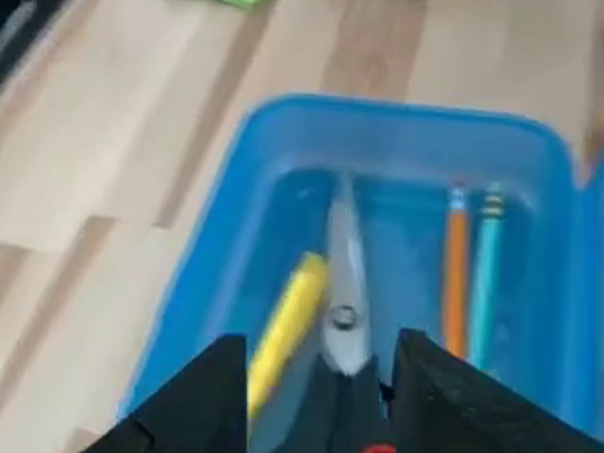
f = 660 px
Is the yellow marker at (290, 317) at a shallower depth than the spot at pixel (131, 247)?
yes
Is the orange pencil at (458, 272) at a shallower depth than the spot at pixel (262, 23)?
yes
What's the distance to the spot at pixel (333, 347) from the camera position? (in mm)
257 millimeters
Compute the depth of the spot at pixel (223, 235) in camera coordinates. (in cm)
28.2 centimeters
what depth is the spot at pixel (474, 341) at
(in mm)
256 millimeters
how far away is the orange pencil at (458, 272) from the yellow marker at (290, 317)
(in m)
0.071 meters
